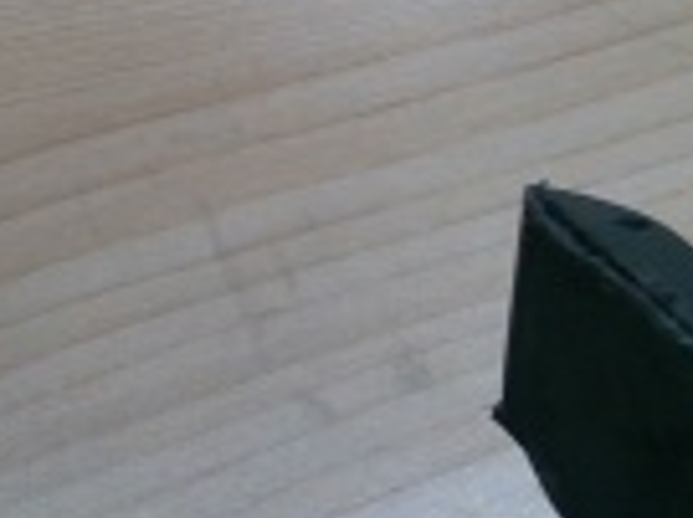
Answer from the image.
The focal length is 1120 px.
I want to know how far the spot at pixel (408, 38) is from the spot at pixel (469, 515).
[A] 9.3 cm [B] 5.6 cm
A
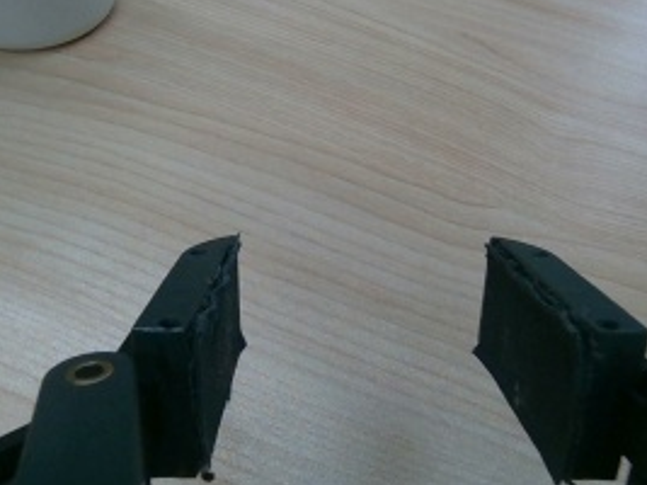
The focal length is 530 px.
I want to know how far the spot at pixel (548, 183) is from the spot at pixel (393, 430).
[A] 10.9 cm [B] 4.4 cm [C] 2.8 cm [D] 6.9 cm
A
